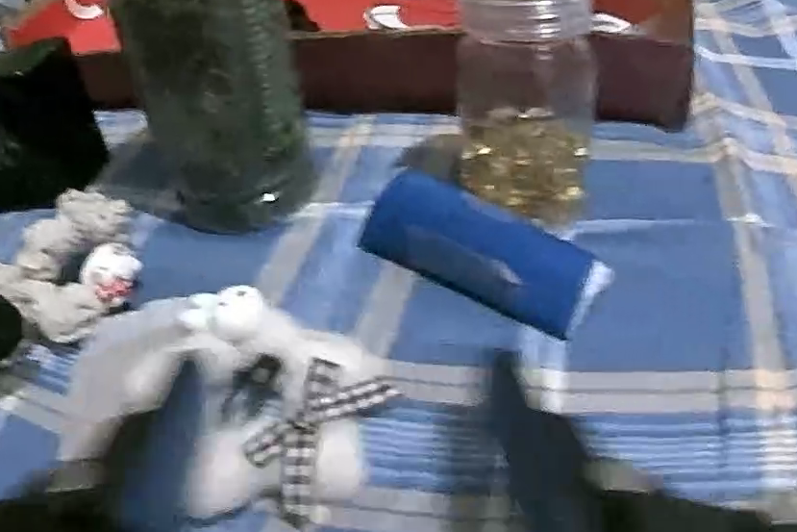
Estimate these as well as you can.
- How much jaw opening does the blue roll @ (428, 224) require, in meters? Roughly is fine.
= 0.03
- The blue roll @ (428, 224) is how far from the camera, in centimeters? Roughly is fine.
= 18
